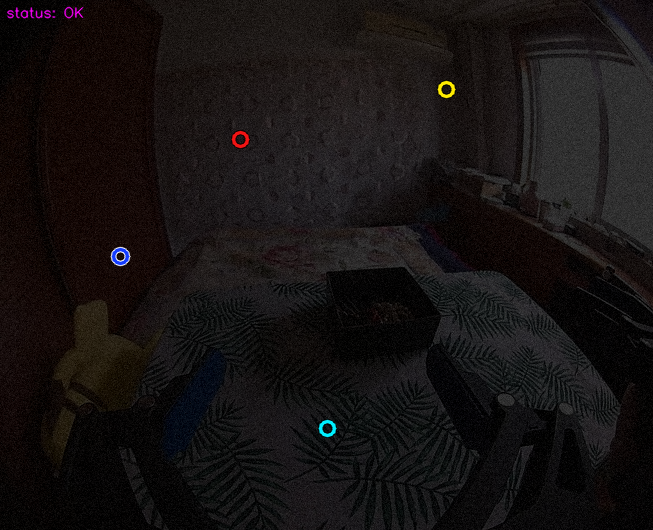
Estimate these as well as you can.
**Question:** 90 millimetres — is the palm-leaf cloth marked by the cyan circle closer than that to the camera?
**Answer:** No

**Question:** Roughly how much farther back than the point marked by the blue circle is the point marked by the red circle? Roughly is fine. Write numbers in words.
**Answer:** Nine hundred ninety millimetres

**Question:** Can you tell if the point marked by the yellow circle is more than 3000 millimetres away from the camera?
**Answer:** No

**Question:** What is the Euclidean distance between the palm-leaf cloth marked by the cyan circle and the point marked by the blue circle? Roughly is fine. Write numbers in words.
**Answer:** One thousand four millimetres

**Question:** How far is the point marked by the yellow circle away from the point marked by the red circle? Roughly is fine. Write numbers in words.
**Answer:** One thousand nine hundred fifty-two millimetres

